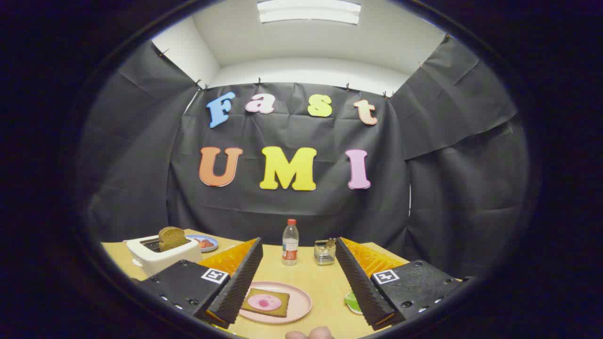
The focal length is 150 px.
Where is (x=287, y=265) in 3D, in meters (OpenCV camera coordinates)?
(-0.072, 0.420, 0.480)

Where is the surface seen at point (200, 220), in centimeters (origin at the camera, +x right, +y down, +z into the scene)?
(-69.8, 36.9, 77.6)

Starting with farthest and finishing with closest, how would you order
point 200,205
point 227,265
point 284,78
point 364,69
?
point 364,69 → point 284,78 → point 200,205 → point 227,265

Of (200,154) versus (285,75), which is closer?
(200,154)

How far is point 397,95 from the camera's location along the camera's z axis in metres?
1.063

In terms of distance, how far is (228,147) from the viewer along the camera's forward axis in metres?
0.938

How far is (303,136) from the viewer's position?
1028 millimetres

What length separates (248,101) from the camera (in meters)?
1.036

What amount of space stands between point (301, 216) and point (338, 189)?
31.6 centimetres

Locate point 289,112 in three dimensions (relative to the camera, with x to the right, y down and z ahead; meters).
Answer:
(-0.129, -0.513, 1.058)

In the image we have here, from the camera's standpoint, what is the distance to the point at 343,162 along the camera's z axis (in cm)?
102.0

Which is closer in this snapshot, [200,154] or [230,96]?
[200,154]

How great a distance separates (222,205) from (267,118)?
75.8 centimetres

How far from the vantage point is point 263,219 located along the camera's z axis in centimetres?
85.9

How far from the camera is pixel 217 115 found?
970 millimetres

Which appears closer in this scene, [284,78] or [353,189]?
[353,189]

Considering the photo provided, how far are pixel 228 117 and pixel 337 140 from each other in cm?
84.6

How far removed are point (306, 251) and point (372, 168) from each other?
0.768m

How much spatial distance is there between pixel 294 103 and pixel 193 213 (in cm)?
118.3

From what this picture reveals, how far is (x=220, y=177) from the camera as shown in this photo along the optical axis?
879 mm

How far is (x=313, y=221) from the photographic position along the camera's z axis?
2.958 ft

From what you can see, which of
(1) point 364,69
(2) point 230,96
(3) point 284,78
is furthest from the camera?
(1) point 364,69

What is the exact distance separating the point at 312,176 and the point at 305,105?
640 mm
